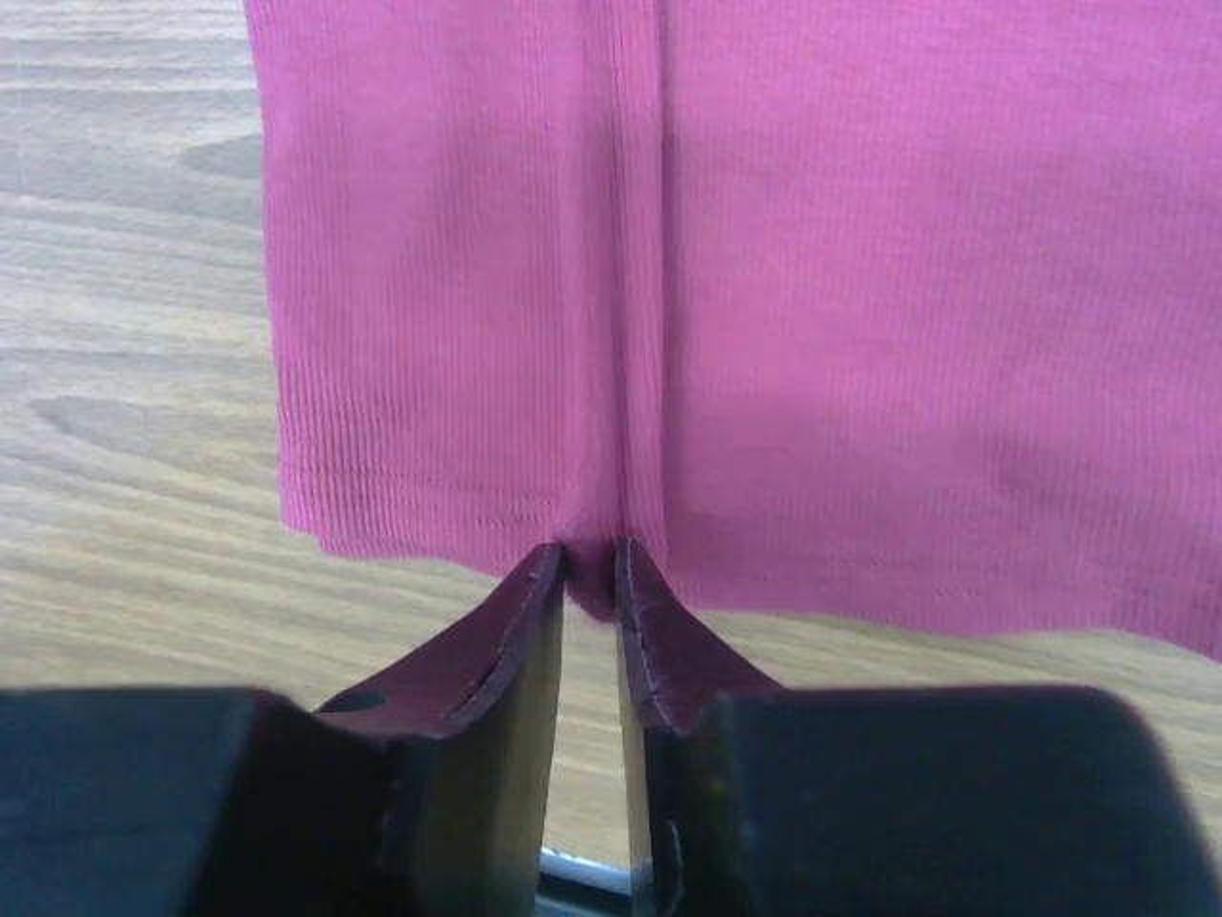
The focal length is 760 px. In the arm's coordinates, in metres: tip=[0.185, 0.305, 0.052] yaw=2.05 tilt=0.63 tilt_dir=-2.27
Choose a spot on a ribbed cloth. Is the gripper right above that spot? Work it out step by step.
Ribbed cloth: at (821, 297)
Where the gripper would land: (607, 536)
Gap right in the image ~ 0.041 m
Gap up in the image ~ 0.050 m
Image right, in the arm's axes = (cos(yaw), sin(yaw)) = (cos(2.05), sin(2.05)) = (-0.461, 0.887)
Image up, in the arm's axes = (-sin(yaw), cos(yaw)) = (-0.887, -0.461)
Move = gap right * image right + gap up * image up = 0.041 * (-0.461, 0.887) + 0.050 * (-0.887, -0.461) = (-0.063, 0.013) m
New position = tip + move = (0.185, 0.305) + (-0.063, 0.013) = (0.122, 0.318) m
Distance to move = sqrt((-0.063)**2 + 0.013**2) = 0.064 m
Lined up (within 0.02 m)? 0.064 >= 0.02, so no
